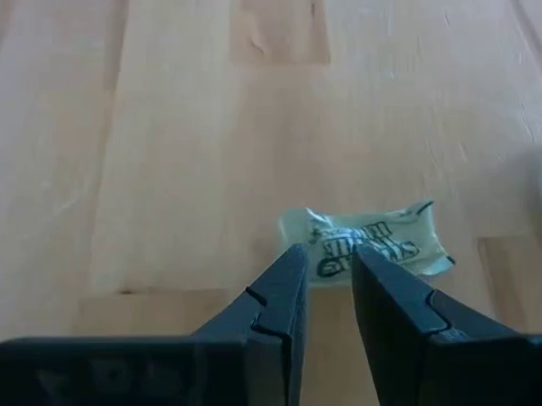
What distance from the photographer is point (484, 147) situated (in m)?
0.140

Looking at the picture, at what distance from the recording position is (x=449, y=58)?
15.8 centimetres

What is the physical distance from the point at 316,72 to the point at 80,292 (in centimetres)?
11.8

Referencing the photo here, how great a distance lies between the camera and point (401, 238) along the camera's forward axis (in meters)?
0.118

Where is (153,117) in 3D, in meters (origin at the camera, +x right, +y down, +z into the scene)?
(-0.044, -0.032, 0.143)

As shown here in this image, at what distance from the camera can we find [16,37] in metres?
0.158

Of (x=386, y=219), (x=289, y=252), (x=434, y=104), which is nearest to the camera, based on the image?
(x=289, y=252)

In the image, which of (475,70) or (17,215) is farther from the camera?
(475,70)

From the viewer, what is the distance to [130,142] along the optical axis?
139mm

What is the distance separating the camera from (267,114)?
0.474 ft

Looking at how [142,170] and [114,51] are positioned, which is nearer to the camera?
[142,170]

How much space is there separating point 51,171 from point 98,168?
0.052 ft

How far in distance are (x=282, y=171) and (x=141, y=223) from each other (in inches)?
2.02

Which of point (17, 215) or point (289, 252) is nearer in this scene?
point (289, 252)

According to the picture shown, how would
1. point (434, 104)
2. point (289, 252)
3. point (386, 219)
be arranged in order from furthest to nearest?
1. point (434, 104)
2. point (386, 219)
3. point (289, 252)

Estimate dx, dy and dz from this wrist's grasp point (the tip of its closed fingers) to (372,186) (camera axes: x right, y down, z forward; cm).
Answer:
(1.7, -2.4, 2.4)

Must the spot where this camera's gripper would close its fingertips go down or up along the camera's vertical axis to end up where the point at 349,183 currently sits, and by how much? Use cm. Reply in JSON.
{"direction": "up", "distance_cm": 2.6}

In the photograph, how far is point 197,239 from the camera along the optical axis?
0.124m

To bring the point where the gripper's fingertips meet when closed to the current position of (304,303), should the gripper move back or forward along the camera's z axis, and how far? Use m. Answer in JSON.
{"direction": "back", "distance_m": 0.019}

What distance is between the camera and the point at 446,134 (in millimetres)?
142

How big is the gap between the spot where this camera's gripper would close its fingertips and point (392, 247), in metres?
0.021

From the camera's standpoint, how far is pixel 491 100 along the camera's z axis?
14.9 cm

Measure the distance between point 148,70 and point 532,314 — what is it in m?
0.168

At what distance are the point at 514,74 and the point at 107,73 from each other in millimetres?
174

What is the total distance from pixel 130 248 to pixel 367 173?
3.39 inches

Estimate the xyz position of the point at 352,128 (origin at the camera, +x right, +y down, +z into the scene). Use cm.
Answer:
(3.2, -2.9, 14.2)

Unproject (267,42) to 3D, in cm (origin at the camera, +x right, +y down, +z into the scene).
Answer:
(-0.1, -7.0, 15.9)
